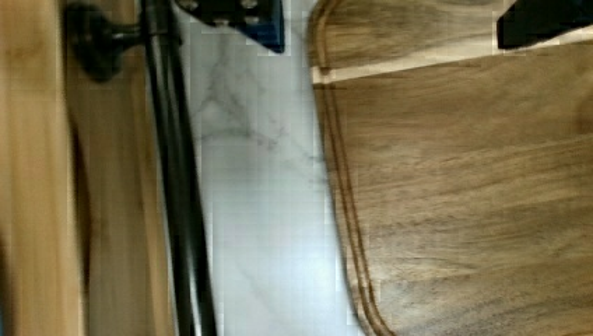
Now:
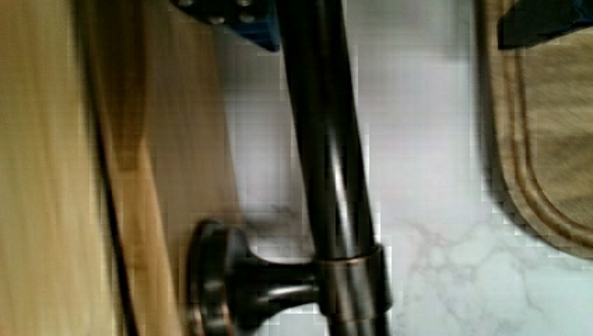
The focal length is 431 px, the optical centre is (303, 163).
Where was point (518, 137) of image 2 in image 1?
[364, 284]
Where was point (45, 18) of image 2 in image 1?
[64, 254]
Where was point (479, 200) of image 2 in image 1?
[347, 330]
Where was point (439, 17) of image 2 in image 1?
[313, 205]
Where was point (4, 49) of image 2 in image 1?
[42, 269]
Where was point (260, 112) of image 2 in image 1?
hidden
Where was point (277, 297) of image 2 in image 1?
out of view
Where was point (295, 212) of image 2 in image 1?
out of view
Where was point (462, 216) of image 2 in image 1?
out of view
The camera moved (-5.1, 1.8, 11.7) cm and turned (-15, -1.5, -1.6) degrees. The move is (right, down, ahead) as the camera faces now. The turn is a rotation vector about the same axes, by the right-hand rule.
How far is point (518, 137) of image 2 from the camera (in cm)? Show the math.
Match in image 1: (364, 284)
Lens distortion: small
With the camera's turn undone = (364, 284) rotated by (15, 1.5, 1.6) degrees = (371, 170)
Shift in x = 371 - 518 = -147 px
Pixels from centre = 371 - 303 = 68 px
Depth = (focal length * move right - pixels from centre * move ahead) / shift = (431 * (-5.1) - 68 * 11.7) / (-147) = (-2198.1 - 795.6) / (-147) = -2993.7 / (-147) = 20.4 cm
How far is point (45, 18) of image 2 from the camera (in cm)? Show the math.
Match in image 1: (64, 254)
Lens distortion: small
With the camera's turn undone = (64, 254) rotated by (15, 1.5, 1.6) degrees = (82, 133)
Shift in y = 133 - 18 = 115 px
Pixels from centre = 133 - 163 = -30 px
Depth = (focal length * move down - pixels from centre * move ahead) / shift = (431 * 1.8 - (-30) * 11.7) / 115 = (775.8 - (-351)) / 115 = 1126.8 / 115 = 9.8 cm
